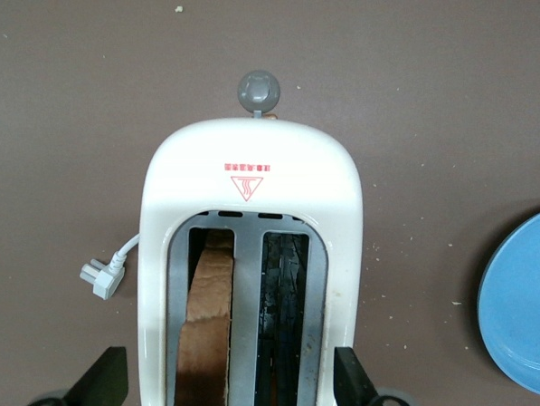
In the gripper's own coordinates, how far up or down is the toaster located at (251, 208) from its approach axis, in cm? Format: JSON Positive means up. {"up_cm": 6.7}
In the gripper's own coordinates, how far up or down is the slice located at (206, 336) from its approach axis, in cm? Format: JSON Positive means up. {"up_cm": 1.9}
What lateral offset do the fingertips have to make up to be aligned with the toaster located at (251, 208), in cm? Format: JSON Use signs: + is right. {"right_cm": 0.9}
